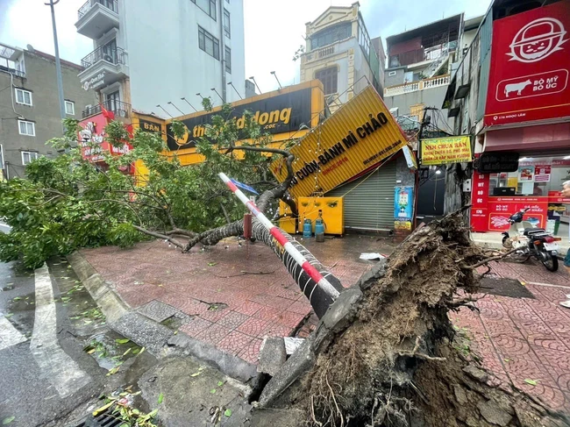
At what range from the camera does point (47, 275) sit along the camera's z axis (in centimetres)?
523

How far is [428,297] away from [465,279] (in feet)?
1.09

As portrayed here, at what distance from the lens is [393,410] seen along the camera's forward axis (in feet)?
3.68

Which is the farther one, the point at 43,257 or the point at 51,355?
the point at 43,257

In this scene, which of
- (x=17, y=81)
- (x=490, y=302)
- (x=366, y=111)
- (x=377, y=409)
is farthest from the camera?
(x=17, y=81)

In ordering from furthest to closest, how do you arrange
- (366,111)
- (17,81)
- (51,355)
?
(17,81) > (366,111) > (51,355)

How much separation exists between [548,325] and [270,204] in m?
7.45

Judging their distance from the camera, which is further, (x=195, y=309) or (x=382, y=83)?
(x=382, y=83)

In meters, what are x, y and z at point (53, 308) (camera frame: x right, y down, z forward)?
(-3.45, 1.41, 3.65)

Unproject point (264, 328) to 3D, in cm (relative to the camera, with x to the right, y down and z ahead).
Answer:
(-24, 132, 280)

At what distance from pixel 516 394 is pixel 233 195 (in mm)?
7230

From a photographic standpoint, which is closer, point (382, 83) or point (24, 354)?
point (24, 354)

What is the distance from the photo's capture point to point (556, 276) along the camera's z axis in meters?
4.20

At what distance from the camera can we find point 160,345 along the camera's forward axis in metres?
2.64

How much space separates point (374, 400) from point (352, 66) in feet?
72.5

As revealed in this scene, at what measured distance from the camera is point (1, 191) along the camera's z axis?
5.45m

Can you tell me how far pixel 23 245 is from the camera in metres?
5.46

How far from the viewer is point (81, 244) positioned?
6.82m

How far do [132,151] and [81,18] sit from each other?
51.0ft

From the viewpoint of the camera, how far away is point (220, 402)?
187 cm

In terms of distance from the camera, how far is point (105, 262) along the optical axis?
558 centimetres

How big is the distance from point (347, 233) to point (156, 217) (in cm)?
666

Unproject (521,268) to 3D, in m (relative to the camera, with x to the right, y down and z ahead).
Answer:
(4.51, 1.05, 4.66)
